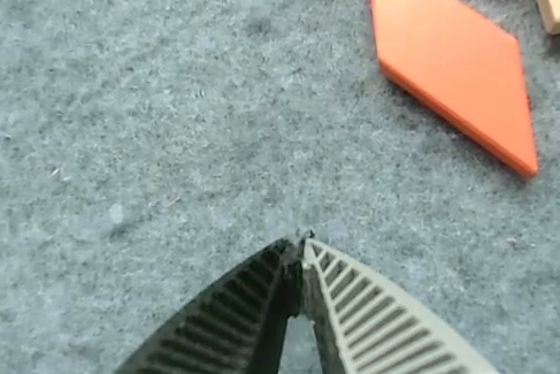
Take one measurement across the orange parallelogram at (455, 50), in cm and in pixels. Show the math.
Physical span ≈ 2.6 cm
Opposite edges: (419, 100), (481, 15)
Span in pixels = √((481 − 419)² + (100 − 15)²) = 105 px
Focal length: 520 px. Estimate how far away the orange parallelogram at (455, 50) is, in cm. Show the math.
Depth = focal length × physical span ÷ span in pixels = 520 × 2.6 ÷ 105 = 12.9 cm
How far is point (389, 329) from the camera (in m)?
0.10
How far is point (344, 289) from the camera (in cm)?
10.8
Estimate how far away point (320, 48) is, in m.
0.15
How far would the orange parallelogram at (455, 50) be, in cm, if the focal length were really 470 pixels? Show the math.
Depth = focal length × physical span ÷ span in pixels = 470 × 2.6 ÷ 105 = 11.6 cm
